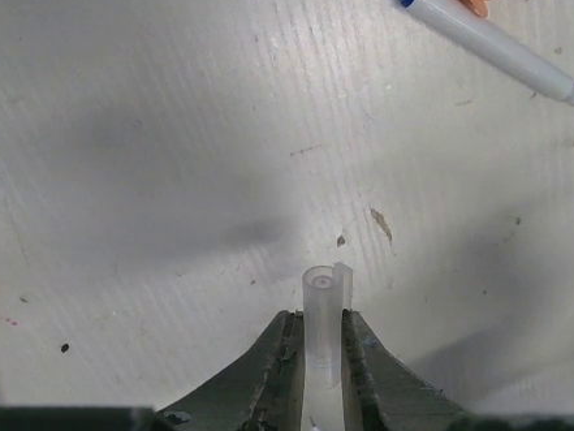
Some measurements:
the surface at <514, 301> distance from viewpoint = 8 inches.
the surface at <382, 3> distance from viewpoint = 6 inches.
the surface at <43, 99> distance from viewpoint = 6 inches.
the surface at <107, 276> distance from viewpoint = 7 inches.
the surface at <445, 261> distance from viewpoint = 8 inches.
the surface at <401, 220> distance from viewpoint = 7 inches.
